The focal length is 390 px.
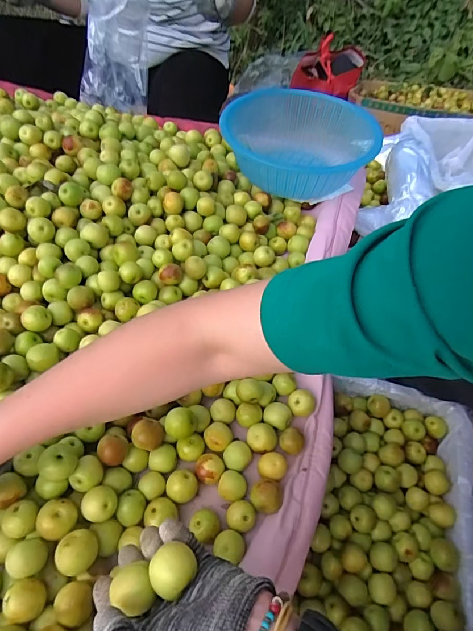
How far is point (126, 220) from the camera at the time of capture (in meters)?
0.611

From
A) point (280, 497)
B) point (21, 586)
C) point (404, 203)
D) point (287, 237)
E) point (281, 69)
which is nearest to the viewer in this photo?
point (21, 586)

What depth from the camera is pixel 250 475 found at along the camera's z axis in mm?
429

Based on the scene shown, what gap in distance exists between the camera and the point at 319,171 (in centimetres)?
61.5

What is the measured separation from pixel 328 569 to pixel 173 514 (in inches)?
10.16

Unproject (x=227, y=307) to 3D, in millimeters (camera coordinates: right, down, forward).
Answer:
(-7, -5, 274)

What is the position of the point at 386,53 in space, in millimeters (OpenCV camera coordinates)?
(755, -1320, 1957)

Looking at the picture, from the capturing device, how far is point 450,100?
166.1cm

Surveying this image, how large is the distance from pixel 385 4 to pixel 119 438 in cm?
242.6

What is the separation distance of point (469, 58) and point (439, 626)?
2.282 metres

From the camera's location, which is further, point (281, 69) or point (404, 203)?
point (281, 69)

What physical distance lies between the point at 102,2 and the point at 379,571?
1.168 meters

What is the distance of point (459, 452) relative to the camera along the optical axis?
0.600 m

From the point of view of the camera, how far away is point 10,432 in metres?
0.273

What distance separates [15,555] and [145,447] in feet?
0.453

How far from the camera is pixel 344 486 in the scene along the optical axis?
57.5 cm

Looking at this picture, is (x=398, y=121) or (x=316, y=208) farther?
(x=398, y=121)

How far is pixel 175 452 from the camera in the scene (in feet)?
1.409

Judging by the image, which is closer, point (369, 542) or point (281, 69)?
point (369, 542)

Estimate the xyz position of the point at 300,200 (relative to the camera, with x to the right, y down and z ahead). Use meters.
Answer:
(0.118, -0.211, 0.715)

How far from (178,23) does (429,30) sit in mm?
1518

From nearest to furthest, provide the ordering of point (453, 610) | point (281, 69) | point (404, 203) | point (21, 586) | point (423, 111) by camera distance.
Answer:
point (21, 586)
point (453, 610)
point (404, 203)
point (423, 111)
point (281, 69)

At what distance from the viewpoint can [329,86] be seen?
1581 mm
